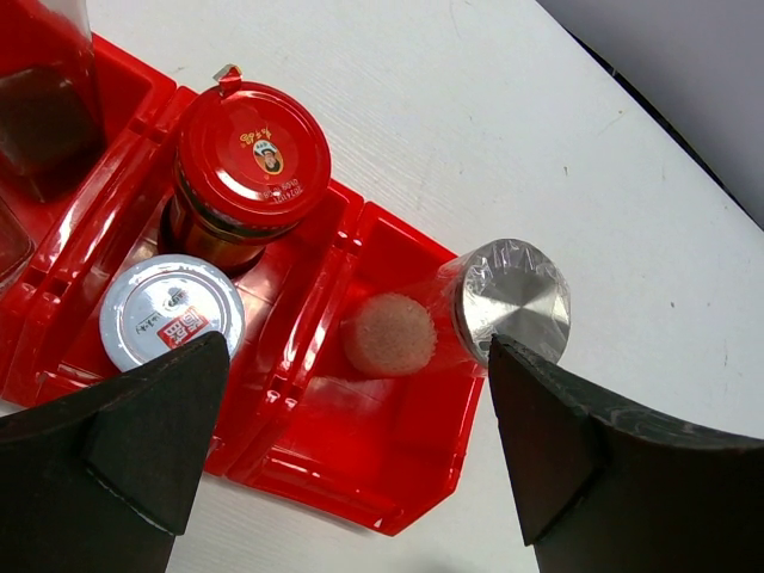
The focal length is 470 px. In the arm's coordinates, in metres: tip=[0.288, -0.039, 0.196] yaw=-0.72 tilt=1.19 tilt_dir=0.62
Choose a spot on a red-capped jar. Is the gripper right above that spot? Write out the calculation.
Red-capped jar: at (253, 161)
Where the gripper would land: (245, 372)
Offset right in the image: about -0.026 m
Offset up in the image: about 0.080 m
Image right, in the arm's axes = (cos(yaw), sin(yaw)) = (cos(-0.72), sin(-0.72)) = (0.752, -0.659)
Image up, in the arm's axes = (-sin(yaw), cos(yaw)) = (0.659, 0.752)
Move = offset right * image right + offset up * image up = -0.026 * (0.752, -0.659) + 0.080 * (0.659, 0.752) = (0.033, 0.077) m
New position = tip + move = (0.288, -0.039) + (0.033, 0.077) = (0.321, 0.038) m
Distance to move = sqrt(0.033^2 + 0.077^2) = 0.084 m
Lined up (within 0.02 m)? 0.084 >= 0.02, so no
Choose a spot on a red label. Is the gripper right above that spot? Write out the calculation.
Red label: at (176, 333)
Where the gripper would land: (245, 372)
Offset right in the image: about -0.045 m
Offset up in the image: about 0.011 m
Image right, in the arm's axes = (cos(yaw), sin(yaw)) = (cos(-0.72), sin(-0.72)) = (0.752, -0.659)
Image up, in the arm's axes = (-sin(yaw), cos(yaw)) = (0.659, 0.752)
Move = offset right * image right + offset up * image up = -0.045 * (0.752, -0.659) + 0.011 * (0.659, 0.752) = (-0.027, 0.038) m
New position = tip + move = (0.288, -0.039) + (-0.027, 0.038) = (0.261, -0.001) m
Distance to move = sqrt((-0.027)^2 + 0.038^2) = 0.047 m
Lined up (within 0.02 m)? 0.047 >= 0.02, so no
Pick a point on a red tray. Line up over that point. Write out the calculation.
Red tray: at (370, 453)
Where the gripper would land: (245, 372)
Offset right in the image: about 0.103 m
Offset up in the image: about -0.052 m
Image right, in the arm's axes = (cos(yaw), sin(yaw)) = (cos(-0.72), sin(-0.72)) = (0.752, -0.659)
Image up, in the arm's axes = (-sin(yaw), cos(yaw)) = (0.659, 0.752)
Move = offset right * image right + offset up * image up = 0.103 * (0.752, -0.659) + (-0.052) * (0.659, 0.752) = (0.043, -0.107) m
New position = tip + move = (0.288, -0.039) + (0.043, -0.107) = (0.331, -0.146) m
Distance to move = sqrt(0.043^2 + (-0.107)^2) = 0.115 m
Lined up before moving (within 0.02 m)? 0.115 >= 0.02, so no
